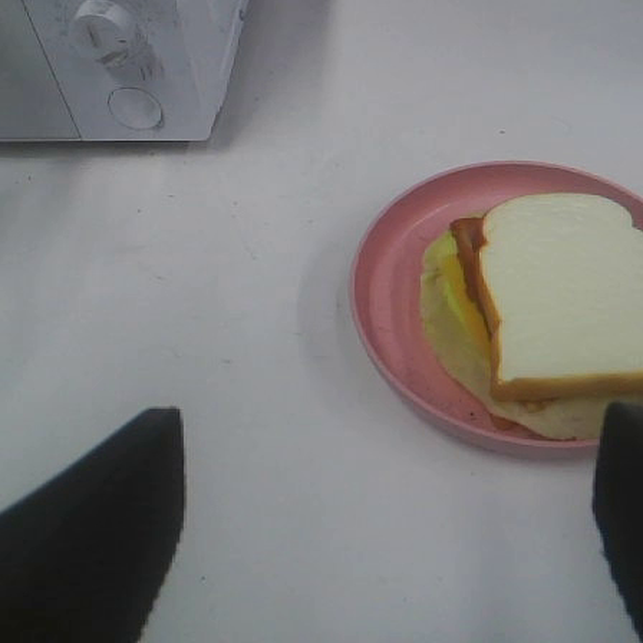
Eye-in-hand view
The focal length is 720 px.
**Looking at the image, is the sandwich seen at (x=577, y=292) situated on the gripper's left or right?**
right

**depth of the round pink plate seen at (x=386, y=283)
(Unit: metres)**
0.442 m

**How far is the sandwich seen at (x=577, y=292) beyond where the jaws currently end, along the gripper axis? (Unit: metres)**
0.251 m

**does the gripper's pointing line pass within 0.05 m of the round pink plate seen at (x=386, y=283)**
no

